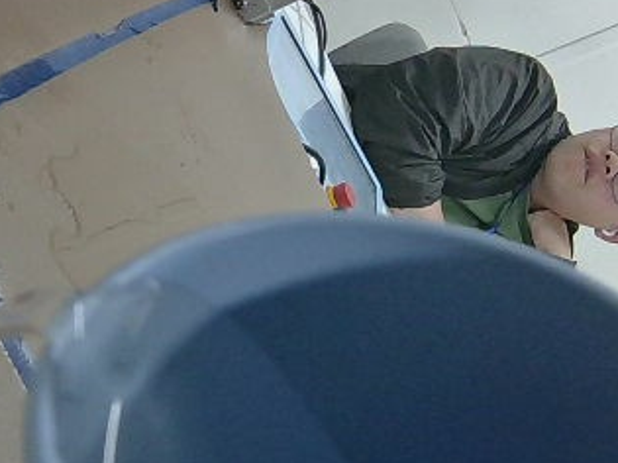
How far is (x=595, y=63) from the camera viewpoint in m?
2.436

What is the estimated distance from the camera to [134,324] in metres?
0.177

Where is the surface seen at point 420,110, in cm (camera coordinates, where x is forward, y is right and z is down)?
(130.7, 16.0, -17.4)

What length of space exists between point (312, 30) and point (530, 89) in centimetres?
37.9

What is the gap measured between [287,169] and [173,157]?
0.174m

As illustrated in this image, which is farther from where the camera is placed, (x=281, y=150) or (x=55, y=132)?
(x=281, y=150)

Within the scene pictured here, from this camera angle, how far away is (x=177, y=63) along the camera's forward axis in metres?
0.493

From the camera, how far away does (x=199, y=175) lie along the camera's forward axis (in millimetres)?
471

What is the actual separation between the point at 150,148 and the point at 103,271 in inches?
3.72

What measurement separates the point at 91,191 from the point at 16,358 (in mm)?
95

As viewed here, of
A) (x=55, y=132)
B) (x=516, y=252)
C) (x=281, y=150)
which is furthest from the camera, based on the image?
(x=281, y=150)

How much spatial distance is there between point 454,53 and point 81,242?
110.9cm

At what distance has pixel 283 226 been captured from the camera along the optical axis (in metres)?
0.185

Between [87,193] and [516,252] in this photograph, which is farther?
[87,193]

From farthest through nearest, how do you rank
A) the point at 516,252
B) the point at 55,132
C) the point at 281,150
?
the point at 281,150 > the point at 55,132 > the point at 516,252

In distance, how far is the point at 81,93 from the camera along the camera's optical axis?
1.251 feet

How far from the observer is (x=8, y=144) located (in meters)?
0.318

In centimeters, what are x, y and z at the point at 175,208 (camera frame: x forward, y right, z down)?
(42.9, -6.4, -1.1)

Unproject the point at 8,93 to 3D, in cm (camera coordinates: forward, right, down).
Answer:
(32.8, -11.2, -5.1)

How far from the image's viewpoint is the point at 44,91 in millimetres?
352

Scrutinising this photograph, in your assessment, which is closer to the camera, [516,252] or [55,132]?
[516,252]

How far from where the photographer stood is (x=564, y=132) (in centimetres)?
149.6

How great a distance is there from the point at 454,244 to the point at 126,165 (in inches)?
9.54
